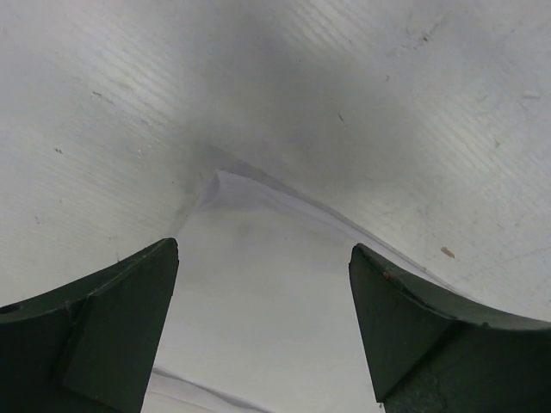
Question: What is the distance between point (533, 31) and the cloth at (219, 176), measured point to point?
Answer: ~15.0 centimeters

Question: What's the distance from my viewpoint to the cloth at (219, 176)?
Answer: ~17.1 centimeters

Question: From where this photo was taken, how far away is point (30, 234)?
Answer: ~18.7 centimeters

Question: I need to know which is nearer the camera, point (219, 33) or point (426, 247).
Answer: point (219, 33)

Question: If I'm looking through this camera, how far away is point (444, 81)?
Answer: ~14.8 centimeters

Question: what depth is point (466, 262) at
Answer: ~20.7 centimeters

